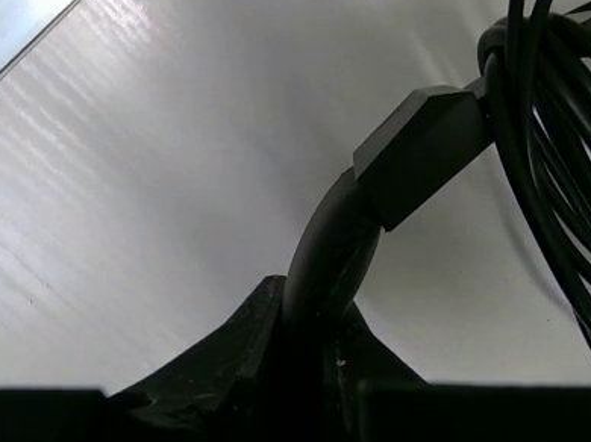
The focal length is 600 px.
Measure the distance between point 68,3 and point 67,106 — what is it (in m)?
0.027

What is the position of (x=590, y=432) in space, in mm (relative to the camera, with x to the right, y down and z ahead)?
(17, 12, 32)

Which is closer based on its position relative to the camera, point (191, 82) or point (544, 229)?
point (544, 229)

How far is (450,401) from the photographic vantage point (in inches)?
1.34

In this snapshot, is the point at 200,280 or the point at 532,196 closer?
the point at 532,196

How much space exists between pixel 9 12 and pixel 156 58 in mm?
38

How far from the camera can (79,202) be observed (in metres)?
0.176

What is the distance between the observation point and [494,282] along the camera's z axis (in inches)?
7.98

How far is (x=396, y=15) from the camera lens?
0.554 ft

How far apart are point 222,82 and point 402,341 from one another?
106 millimetres

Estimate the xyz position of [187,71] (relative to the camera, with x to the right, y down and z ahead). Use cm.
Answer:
(-3.0, -4.1, 16.7)

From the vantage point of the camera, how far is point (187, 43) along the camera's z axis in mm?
165

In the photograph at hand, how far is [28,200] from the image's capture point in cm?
17.4

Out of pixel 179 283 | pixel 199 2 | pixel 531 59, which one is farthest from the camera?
pixel 179 283

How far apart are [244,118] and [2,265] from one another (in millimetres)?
84

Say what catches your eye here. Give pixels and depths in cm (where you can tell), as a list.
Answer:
- thin black cord (587, 209)
- curved headband (412, 147): 9.9 cm

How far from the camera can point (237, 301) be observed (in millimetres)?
193

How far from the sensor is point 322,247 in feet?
0.346
